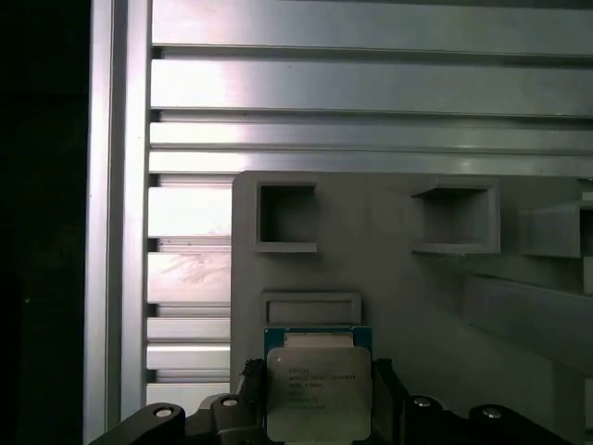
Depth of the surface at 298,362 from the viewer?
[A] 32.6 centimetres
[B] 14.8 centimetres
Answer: B
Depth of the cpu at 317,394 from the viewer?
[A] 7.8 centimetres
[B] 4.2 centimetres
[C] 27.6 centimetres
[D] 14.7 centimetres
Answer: D
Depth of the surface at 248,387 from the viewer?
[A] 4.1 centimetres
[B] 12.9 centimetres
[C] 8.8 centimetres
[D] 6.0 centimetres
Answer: B
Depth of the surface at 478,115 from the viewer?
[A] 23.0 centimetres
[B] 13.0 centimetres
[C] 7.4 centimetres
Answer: A
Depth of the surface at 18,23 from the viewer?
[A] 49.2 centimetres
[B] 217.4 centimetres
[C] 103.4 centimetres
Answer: C
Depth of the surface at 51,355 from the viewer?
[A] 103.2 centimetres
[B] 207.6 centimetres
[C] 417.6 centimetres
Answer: A
